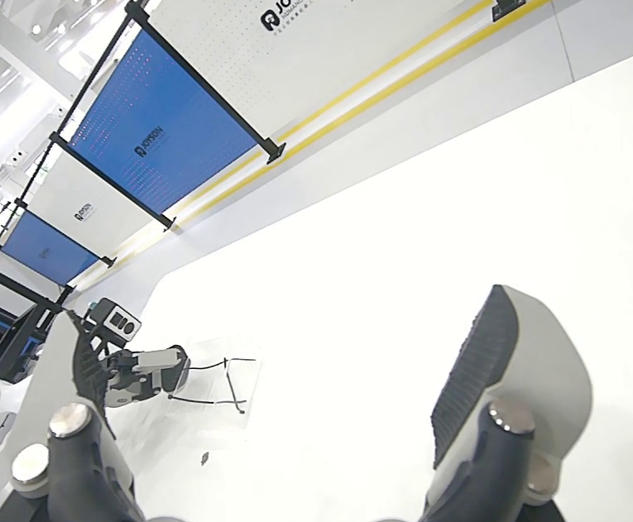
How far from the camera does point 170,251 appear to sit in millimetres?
2618

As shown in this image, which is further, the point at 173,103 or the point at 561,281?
the point at 173,103

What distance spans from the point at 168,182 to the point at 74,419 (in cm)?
275.7

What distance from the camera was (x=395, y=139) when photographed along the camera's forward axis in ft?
4.888

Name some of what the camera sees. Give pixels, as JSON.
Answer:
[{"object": "ties", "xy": [228, 385]}]

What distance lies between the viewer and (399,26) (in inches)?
68.84

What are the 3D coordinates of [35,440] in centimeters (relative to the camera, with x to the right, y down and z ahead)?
(-5.8, 3.7, 7.9)

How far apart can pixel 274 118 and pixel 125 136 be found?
97.4 centimetres

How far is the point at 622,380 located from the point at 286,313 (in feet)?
1.040

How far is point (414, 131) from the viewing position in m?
1.444

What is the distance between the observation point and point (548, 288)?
26.2 centimetres

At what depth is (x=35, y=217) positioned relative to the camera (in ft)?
10.514

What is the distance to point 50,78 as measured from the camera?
3911mm

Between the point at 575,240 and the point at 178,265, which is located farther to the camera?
the point at 178,265

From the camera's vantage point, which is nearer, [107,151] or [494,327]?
[494,327]

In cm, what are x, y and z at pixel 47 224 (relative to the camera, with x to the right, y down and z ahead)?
(-226.4, -29.6, 325.1)

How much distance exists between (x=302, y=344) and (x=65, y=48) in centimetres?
513.1

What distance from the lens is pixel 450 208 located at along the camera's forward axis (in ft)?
1.219
